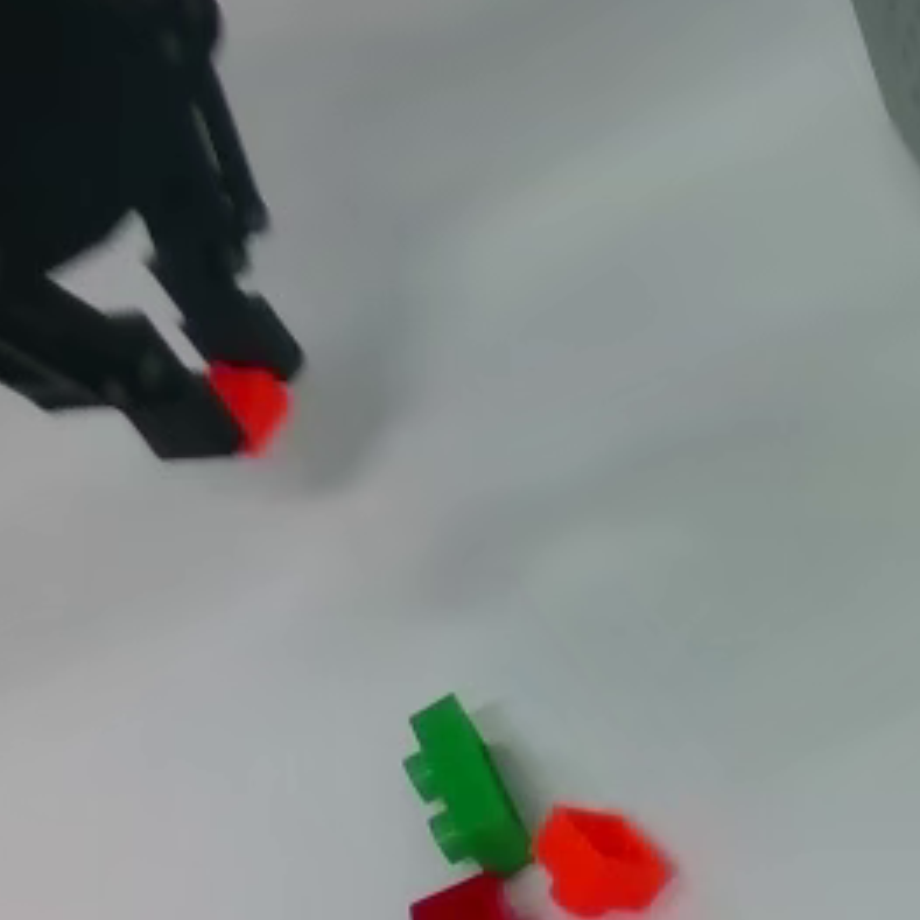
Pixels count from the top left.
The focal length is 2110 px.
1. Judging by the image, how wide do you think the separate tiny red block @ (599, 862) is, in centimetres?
About 2.0 centimetres.
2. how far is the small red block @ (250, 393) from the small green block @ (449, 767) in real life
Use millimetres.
About 85 millimetres.
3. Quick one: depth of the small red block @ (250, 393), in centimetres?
About 39.5 centimetres.
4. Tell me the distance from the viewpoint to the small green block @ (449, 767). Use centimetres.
About 36.1 centimetres.
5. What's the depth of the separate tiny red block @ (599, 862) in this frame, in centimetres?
About 33.6 centimetres.
